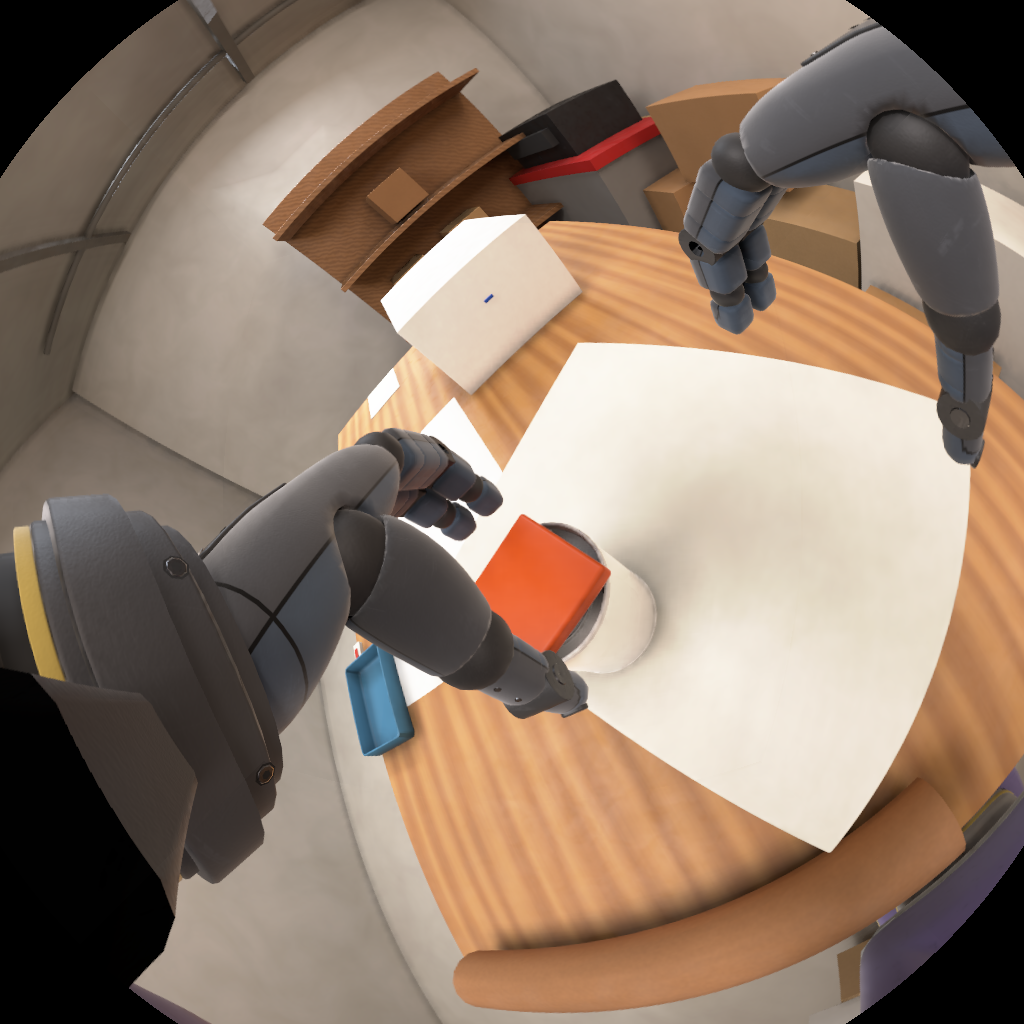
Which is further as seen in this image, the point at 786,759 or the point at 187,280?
the point at 187,280

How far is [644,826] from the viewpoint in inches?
10.58

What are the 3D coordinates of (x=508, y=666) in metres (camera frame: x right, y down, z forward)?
(-0.001, 0.040, 0.089)

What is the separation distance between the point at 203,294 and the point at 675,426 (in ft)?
9.292

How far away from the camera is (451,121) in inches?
46.47

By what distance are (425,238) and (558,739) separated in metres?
2.295

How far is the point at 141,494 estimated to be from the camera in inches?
63.99

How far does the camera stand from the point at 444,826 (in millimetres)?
394

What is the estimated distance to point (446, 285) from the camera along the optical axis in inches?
23.16

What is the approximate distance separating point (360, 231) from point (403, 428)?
1537mm

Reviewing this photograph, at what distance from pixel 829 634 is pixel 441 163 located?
2.400 metres

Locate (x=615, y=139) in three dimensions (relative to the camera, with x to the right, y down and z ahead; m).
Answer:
(0.452, -1.625, 0.970)

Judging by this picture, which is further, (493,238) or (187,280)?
(187,280)

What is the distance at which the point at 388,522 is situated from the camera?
7.5 centimetres

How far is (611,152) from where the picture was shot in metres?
0.957

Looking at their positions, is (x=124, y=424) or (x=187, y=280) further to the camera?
(x=124, y=424)

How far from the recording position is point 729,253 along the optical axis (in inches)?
3.56

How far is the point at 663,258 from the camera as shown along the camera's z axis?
586mm

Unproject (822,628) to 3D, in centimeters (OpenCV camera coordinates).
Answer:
(16.4, 6.2, 13.9)

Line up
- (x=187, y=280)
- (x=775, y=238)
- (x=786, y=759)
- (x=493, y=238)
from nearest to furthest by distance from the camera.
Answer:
1. (x=786, y=759)
2. (x=493, y=238)
3. (x=775, y=238)
4. (x=187, y=280)

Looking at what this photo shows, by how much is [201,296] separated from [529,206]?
220.0 cm

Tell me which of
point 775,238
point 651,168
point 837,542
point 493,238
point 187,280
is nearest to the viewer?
point 837,542

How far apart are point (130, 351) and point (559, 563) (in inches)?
125.98
